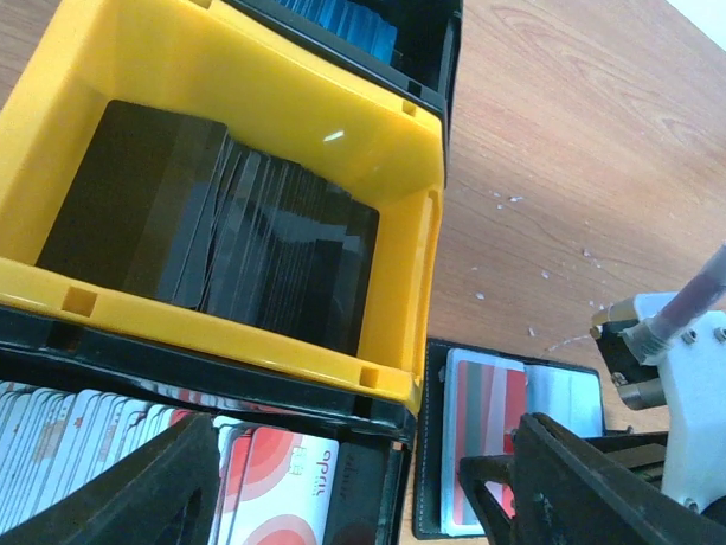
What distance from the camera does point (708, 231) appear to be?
47.5 cm

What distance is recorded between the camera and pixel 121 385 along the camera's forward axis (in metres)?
0.162

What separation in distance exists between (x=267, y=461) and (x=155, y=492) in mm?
127

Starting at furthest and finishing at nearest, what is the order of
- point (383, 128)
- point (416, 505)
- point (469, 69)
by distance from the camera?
point (469, 69), point (416, 505), point (383, 128)

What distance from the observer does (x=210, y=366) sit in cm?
13.1

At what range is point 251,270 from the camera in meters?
0.204

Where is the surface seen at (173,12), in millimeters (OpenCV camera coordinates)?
(-66, -90, 159)

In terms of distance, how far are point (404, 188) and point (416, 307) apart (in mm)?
64

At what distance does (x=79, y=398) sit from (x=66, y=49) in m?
0.112

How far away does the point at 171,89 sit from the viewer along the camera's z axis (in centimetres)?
19.3

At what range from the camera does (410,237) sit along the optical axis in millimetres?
230

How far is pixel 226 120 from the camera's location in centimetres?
20.7

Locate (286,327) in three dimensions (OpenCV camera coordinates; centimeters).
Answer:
(-3.4, 2.5, 20.7)

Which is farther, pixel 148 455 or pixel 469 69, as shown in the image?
pixel 469 69

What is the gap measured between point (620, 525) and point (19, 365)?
0.167 meters

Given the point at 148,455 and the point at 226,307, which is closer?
the point at 148,455

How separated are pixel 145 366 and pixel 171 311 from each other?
0.054 ft

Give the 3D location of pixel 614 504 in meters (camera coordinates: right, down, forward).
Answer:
(0.033, 0.030, 0.061)

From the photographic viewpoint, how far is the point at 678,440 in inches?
6.09

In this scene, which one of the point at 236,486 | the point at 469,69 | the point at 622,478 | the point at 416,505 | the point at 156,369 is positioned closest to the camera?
the point at 622,478

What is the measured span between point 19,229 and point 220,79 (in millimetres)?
93

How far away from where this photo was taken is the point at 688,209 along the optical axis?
46.6cm

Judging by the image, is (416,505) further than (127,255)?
Yes
